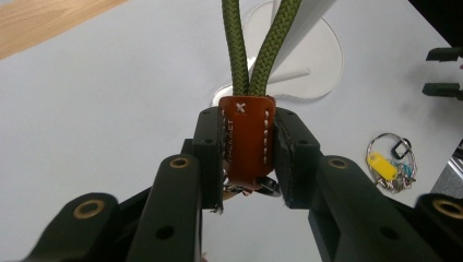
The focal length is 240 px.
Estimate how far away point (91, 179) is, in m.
0.251
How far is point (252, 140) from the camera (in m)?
0.096
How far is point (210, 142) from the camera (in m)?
0.082
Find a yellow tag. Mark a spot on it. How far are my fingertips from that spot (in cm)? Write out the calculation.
Where the fingertips would meet: pixel (242, 120), depth ≈ 10.8 cm
Yellow tag: pixel (380, 164), depth ≈ 34.4 cm
Ahead = object depth − fingertip depth = 34.4 − 10.8 = 23.6 cm
Right of the fingertips ≈ 21.3 cm
Down from the fingertips ≈ 5.3 cm
Distance = √(ahead² + right² + down²) = √(23.6² + 21.3² + 5.3²) = 32.2 cm
